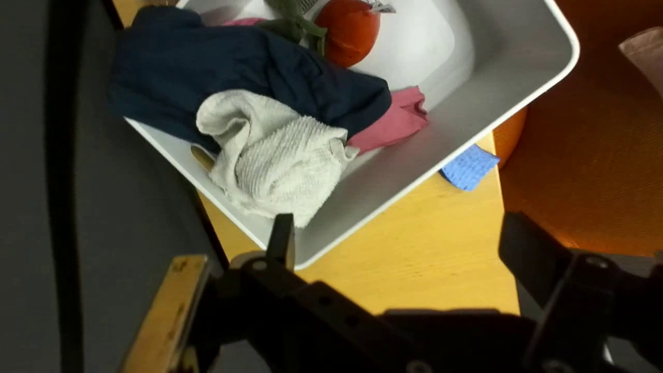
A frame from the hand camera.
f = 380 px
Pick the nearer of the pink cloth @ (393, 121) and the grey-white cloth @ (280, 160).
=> the grey-white cloth
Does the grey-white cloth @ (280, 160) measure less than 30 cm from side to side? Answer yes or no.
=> yes
